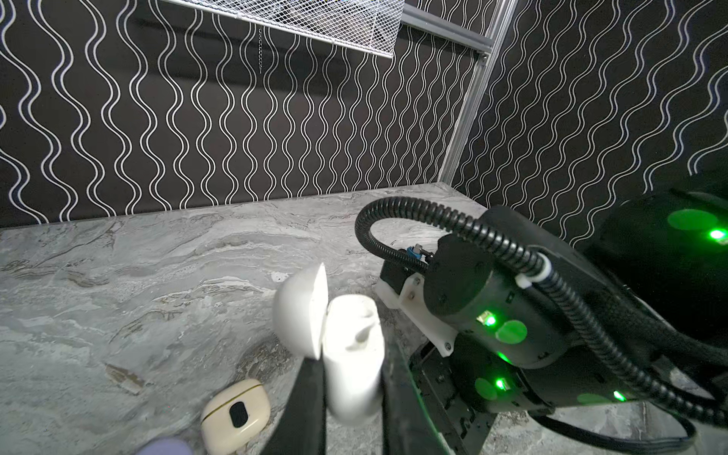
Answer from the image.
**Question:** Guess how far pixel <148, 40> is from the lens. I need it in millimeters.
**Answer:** 391 mm

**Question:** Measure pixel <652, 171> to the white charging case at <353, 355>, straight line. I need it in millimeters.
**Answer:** 749 mm

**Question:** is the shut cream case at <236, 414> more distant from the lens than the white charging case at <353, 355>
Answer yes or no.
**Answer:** yes

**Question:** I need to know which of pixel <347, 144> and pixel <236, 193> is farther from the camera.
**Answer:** pixel <347, 144>

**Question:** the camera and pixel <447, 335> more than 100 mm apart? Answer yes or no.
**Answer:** yes

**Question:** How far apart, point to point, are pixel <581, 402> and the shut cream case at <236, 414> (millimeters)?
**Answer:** 251 mm

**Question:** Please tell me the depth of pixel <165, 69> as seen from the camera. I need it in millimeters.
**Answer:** 416 mm

